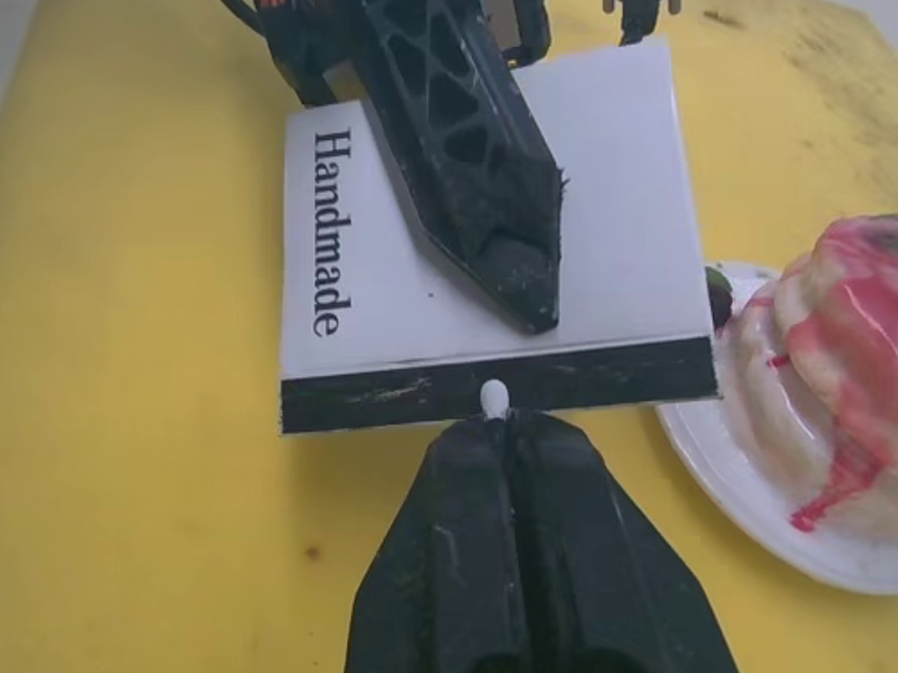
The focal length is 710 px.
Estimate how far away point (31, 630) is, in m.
0.138
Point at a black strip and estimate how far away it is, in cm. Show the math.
Location: (659, 371)
Opposite edges: (280, 410), (712, 366)
Size in the image = √((712 - 280)² + (410 - 366)²) = 434 px
True size ≈ 7.9 cm
Depth = focal length × true size / size in the image = 710 × 7.9 / 434 = 12.9 cm
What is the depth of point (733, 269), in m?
0.264
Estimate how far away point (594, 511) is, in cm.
7.1
